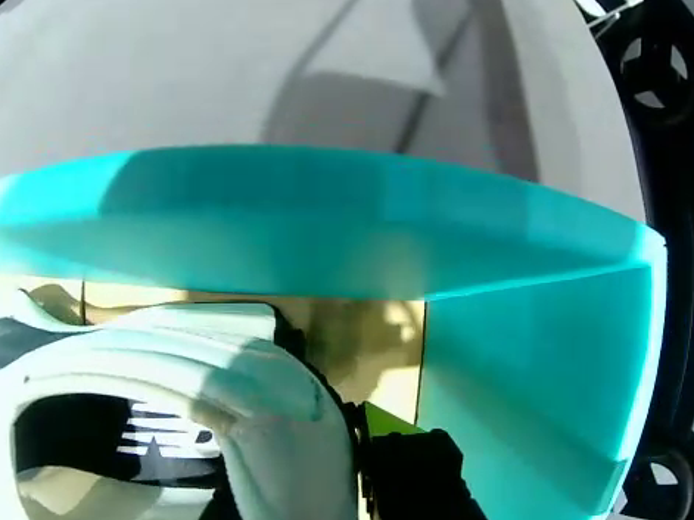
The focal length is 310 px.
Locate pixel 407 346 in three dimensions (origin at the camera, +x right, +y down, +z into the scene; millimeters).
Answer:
(34, 49, 169)

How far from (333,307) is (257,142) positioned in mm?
108

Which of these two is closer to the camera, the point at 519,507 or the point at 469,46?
the point at 519,507

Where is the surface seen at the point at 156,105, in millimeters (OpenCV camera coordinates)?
(-130, -110, 166)

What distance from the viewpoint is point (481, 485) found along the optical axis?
0.09m

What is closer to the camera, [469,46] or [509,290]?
[509,290]

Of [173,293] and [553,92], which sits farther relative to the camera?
[553,92]

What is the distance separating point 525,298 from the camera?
8.7cm

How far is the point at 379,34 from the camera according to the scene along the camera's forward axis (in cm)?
19.2

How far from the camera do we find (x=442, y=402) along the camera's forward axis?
13.8 cm

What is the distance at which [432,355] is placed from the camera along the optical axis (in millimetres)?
157

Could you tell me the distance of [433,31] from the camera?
0.20 m

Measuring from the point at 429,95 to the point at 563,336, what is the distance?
0.18 metres

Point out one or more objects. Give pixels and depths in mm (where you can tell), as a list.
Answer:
- shoebox wall (528, 382): 80 mm
- white shoe (190, 382)

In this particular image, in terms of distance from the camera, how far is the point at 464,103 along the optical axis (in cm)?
19.6

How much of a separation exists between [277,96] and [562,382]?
0.20 meters

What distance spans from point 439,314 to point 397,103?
0.451ft

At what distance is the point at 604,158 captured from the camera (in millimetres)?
218
